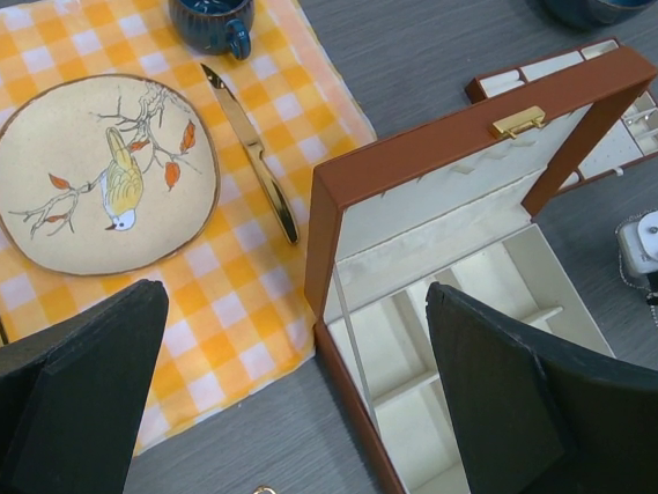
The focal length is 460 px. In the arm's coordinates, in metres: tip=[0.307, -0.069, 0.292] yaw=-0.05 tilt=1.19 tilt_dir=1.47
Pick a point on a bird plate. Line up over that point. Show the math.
Bird plate: at (104, 176)
Spot straight below the gripper: (258, 347)
Offset right in the picture ≈ -0.147 m
Offset up in the picture ≈ 0.153 m
Picture right, in the arm's axes = (cos(yaw), sin(yaw)) = (cos(-0.05), sin(-0.05)) = (0.999, -0.050)
Picture up, in the arm's axes = (-sin(yaw), cos(yaw)) = (0.050, 0.999)
Move = offset right * picture right + offset up * picture up = -0.147 * (0.999, -0.050) + 0.153 * (0.050, 0.999) = (-0.139, 0.160) m
New position = tip + move = (0.307, -0.069) + (-0.139, 0.160) = (0.168, 0.091) m
Length of the move = sqrt((-0.139)^2 + 0.160^2) = 0.212 m
Lined up to begin with (within 0.02 m)? 0.212 >= 0.02, so no
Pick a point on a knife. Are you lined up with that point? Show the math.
Knife: at (233, 110)
Spot straight below the gripper: (258, 347)
Offset right in the picture ≈ -0.032 m
Offset up in the picture ≈ 0.237 m
Picture right, in the arm's axes = (cos(yaw), sin(yaw)) = (cos(-0.05), sin(-0.05)) = (0.999, -0.050)
Picture up, in the arm's axes = (-sin(yaw), cos(yaw)) = (0.050, 0.999)
Move = offset right * picture right + offset up * picture up = -0.032 * (0.999, -0.050) + 0.237 * (0.050, 0.999) = (-0.020, 0.238) m
New position = tip + move = (0.307, -0.069) + (-0.020, 0.238) = (0.287, 0.169) m
Length of the move = sqrt((-0.020)^2 + 0.238^2) = 0.239 m
Lined up (within 0.02 m)? 0.239 >= 0.02, so no
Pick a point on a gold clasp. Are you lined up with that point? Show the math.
Gold clasp: at (516, 124)
Spot straight below the gripper: (258, 347)
Offset right in the picture ≈ 0.127 m
Offset up in the picture ≈ 0.101 m
Picture right, in the arm's axes = (cos(yaw), sin(yaw)) = (cos(-0.05), sin(-0.05)) = (0.999, -0.050)
Picture up, in the arm's axes = (-sin(yaw), cos(yaw)) = (0.050, 0.999)
Move = offset right * picture right + offset up * picture up = 0.127 * (0.999, -0.050) + 0.101 * (0.050, 0.999) = (0.132, 0.095) m
New position = tip + move = (0.307, -0.069) + (0.132, 0.095) = (0.439, 0.026) m
Length of the move = sqrt(0.132^2 + 0.095^2) = 0.163 m
Lined up (within 0.02 m)? 0.163 >= 0.02, so no
